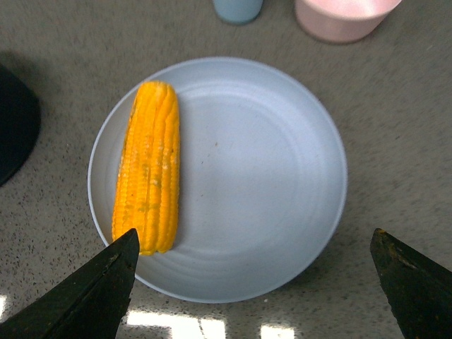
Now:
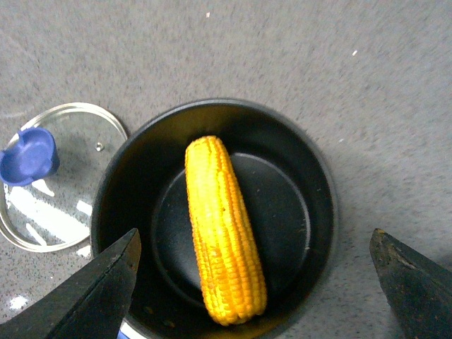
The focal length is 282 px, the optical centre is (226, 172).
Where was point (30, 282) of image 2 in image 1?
out of view
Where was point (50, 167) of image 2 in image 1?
out of view
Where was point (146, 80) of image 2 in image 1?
out of view
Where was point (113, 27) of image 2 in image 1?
out of view
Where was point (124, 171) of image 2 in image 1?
out of view
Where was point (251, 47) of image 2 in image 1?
out of view
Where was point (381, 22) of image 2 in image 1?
out of view
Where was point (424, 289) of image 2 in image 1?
on the gripper
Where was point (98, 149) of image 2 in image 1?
out of view
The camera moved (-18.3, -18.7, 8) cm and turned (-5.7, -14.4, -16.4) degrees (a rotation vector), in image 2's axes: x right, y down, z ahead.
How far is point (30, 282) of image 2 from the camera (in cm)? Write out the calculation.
Match in image 1: out of view, so can't triangulate
Depth by eye ≈ 27.9 cm
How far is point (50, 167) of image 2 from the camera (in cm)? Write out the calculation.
Match in image 1: out of view, so can't triangulate
Depth by eye ≈ 25.2 cm
